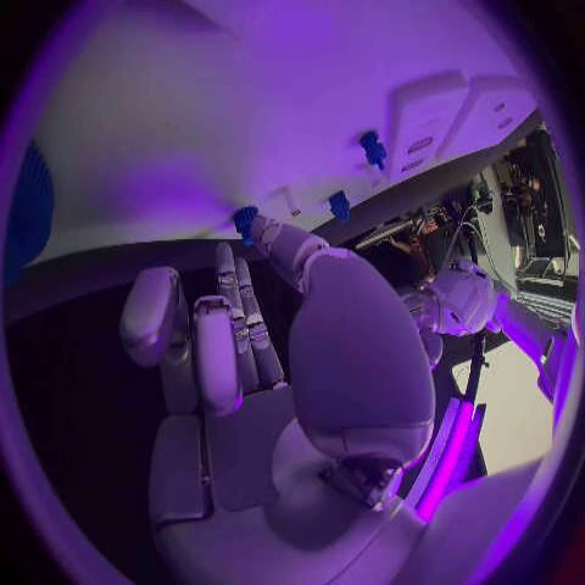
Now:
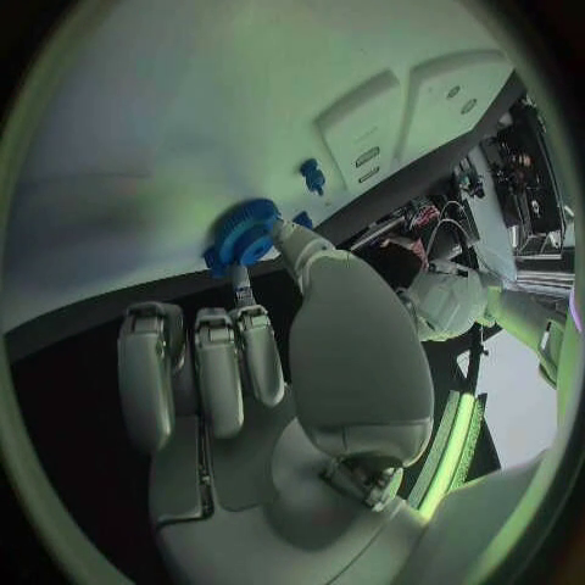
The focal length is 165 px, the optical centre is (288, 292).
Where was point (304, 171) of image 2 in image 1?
[364, 142]
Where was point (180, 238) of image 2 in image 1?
[219, 186]
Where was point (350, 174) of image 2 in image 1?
[399, 159]
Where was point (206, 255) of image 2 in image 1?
[240, 217]
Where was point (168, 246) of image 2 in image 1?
[202, 195]
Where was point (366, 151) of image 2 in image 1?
[421, 139]
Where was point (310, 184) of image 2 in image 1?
[370, 156]
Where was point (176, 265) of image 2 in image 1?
[202, 224]
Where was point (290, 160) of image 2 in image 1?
[358, 125]
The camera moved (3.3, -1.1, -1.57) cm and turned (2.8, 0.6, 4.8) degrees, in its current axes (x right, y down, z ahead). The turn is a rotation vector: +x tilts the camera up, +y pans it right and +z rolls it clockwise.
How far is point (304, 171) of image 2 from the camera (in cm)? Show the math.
Match in image 1: (364, 142)
Lens distortion: too large to triangulate
Estimated depth: about 10.7 cm
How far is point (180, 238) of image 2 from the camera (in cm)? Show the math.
Match in image 1: (219, 186)
Lens distortion: too large to triangulate
Estimated depth: about 10.5 cm
